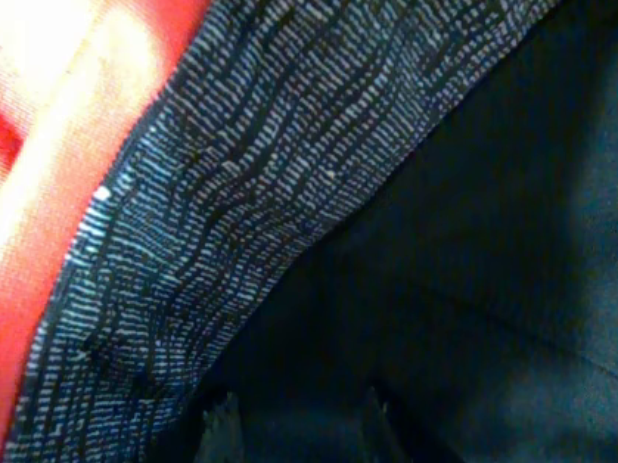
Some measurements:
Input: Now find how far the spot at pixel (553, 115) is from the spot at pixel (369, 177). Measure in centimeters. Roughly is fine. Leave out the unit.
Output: 4
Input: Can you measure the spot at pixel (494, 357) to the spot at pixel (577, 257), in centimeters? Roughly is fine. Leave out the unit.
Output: 3
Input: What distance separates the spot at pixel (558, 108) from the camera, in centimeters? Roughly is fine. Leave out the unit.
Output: 10
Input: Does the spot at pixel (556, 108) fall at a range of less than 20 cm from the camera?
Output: yep
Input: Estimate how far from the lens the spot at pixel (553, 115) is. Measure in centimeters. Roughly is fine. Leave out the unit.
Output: 10
